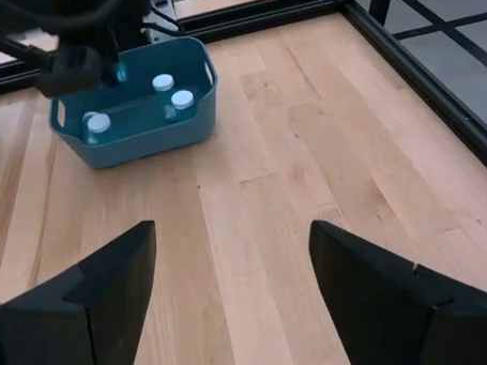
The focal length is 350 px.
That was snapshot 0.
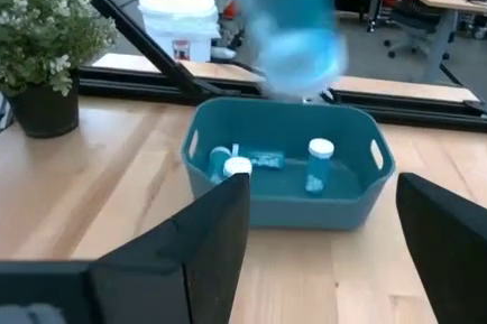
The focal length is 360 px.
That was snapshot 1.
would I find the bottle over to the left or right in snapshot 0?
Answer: Left
